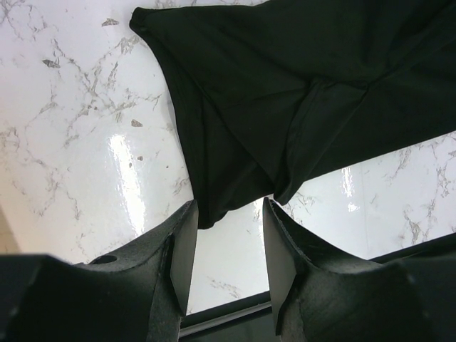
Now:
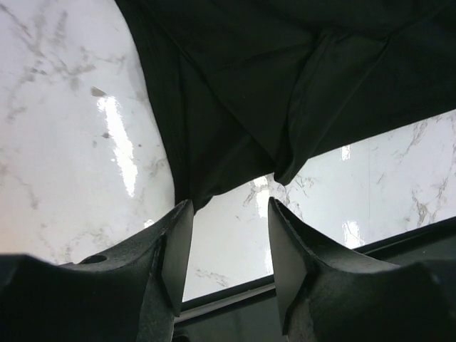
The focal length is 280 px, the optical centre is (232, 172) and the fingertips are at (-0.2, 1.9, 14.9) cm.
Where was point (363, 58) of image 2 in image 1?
[349, 100]
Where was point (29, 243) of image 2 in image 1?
[70, 251]
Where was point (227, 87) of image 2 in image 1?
[238, 120]
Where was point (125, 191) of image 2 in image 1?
[153, 206]
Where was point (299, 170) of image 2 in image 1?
[297, 191]
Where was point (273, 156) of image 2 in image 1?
[273, 178]
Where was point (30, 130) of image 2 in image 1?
[80, 153]
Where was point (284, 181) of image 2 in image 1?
[283, 199]
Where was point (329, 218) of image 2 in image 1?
[331, 234]
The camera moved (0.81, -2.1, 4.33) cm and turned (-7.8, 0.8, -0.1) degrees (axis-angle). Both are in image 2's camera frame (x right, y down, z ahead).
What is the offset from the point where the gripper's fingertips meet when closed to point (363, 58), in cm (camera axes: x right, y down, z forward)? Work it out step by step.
In image 1: (349, 100)
Lens distortion: too large to triangulate
Estimated depth ≈ 24.5 cm
Right of the camera ≈ 11.7 cm
Down from the camera ≈ -10.0 cm
From the fingertips = (right, down, depth) - fingertips = (11.7, -10.0, 24.5) - (-0.2, 1.9, 14.9) = (11.9, -11.9, 9.6) cm
Would the fingertips close on that exact spot? no
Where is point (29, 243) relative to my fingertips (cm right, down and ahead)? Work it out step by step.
In image 1: (70, 251)
Lens distortion: small
With the camera's turn undone = (70, 251) rotated by (7.8, -0.8, 0.1) degrees = (69, 211)
Disparity in x = 69 - 29 = 40 px
Pixels from centre = 69 - 232 = -163 px
Depth = (focal length · move right - pixels from centre · move ahead) / disparity = (280 · 0.81 - (-163) · 4.33) / 40 = (226.8 - (-705.79)) / 40 = 932.59 / 40 = 23.3 cm
Right of the camera ≈ -17.1 cm
Down from the camera ≈ 6.0 cm
From the fingertips = (right, down, depth) - fingertips = (-17.1, 6.0, 23.3) - (-0.2, 1.9, 14.9) = (-16.9, 4.1, 8.4) cm
Would the fingertips close on that exact spot? no
